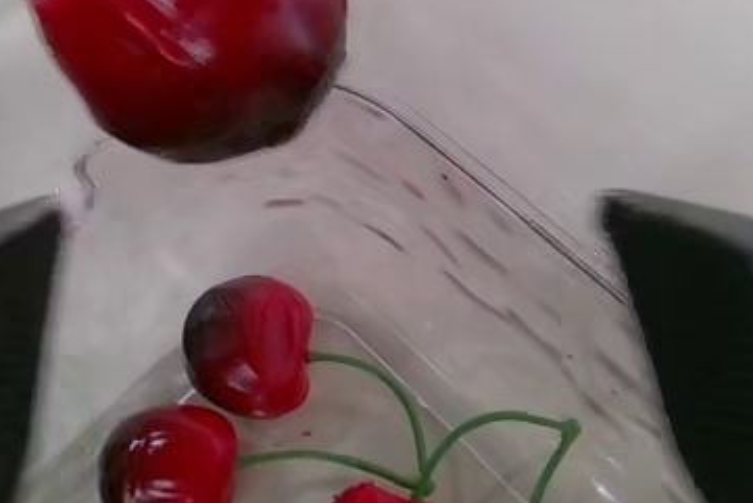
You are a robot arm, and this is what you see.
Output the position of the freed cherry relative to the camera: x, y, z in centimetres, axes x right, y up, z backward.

-0.3, -3.8, -18.3

